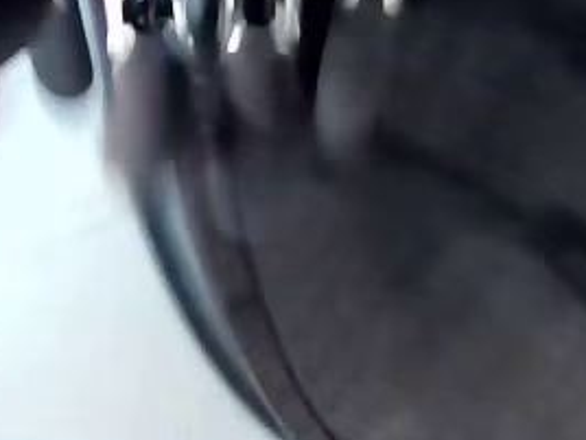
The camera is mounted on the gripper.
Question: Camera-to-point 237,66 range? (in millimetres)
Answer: Around 112 millimetres.

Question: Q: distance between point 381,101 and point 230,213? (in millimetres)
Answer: Around 36 millimetres.

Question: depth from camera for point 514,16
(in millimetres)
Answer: Around 158 millimetres.

